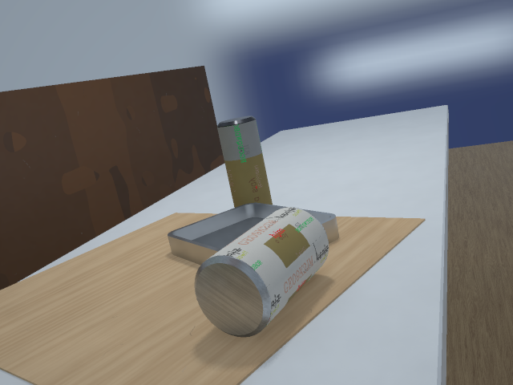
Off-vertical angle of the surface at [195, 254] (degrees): 0 degrees
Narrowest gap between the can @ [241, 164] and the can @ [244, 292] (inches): 8.0 in
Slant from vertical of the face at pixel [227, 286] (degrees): 0 degrees
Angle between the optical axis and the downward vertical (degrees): 77 degrees
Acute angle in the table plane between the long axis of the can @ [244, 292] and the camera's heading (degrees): 32 degrees
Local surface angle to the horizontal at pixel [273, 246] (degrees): 41 degrees
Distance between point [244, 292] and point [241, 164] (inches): 13.1 in
